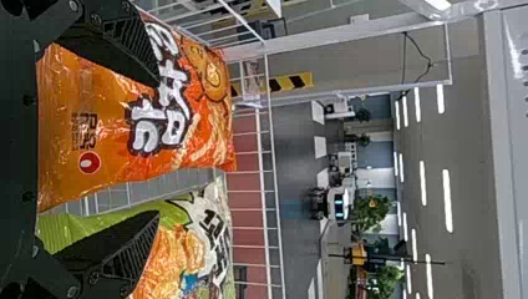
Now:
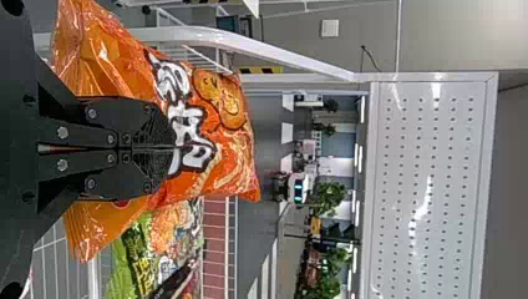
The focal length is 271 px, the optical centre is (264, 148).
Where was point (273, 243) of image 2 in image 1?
[317, 264]
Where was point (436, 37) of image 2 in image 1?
hidden
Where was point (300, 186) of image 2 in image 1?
[341, 201]
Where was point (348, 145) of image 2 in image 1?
[385, 154]
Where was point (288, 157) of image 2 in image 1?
[324, 172]
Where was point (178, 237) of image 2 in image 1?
[190, 290]
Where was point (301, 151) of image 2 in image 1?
[337, 164]
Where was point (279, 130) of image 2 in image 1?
[312, 144]
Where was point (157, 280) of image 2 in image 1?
out of view
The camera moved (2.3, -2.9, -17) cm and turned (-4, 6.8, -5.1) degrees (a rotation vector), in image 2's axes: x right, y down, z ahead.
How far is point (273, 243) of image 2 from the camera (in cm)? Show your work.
In image 1: (317, 264)
Lens distortion: small
With the camera's turn undone = (317, 264) rotated by (4, -6.8, 5.1) degrees = (274, 243)
Disparity in x = 274 - 273 = 1 px, too small to triangulate
Depth ≈ 618.0 cm
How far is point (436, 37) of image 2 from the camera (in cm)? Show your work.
In image 1: hidden, so can't triangulate
Depth ≈ 183.9 cm
